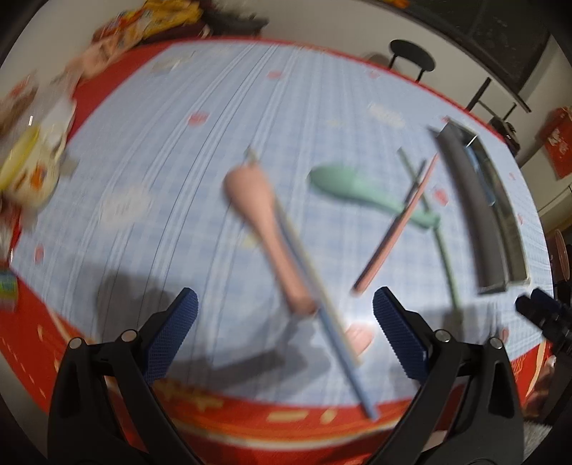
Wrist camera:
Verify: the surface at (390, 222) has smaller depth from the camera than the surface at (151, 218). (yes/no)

no

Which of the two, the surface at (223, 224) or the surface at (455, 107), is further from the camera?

the surface at (455, 107)

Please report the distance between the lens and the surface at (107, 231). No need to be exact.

16 cm

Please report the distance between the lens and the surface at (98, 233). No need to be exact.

16 cm

